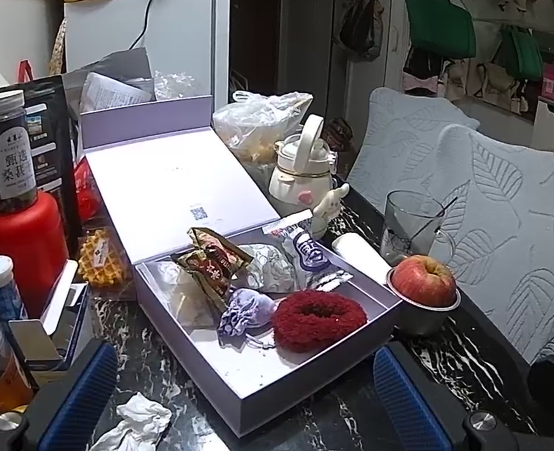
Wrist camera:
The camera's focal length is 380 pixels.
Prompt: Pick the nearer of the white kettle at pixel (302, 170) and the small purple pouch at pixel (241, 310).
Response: the small purple pouch

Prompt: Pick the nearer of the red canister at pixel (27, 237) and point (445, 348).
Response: the red canister at pixel (27, 237)

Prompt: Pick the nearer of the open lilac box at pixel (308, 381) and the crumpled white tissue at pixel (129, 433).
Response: the crumpled white tissue

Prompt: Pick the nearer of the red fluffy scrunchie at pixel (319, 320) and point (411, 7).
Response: the red fluffy scrunchie at pixel (319, 320)

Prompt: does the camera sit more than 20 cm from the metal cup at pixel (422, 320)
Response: yes

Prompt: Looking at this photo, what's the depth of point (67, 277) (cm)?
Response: ~32.2 cm

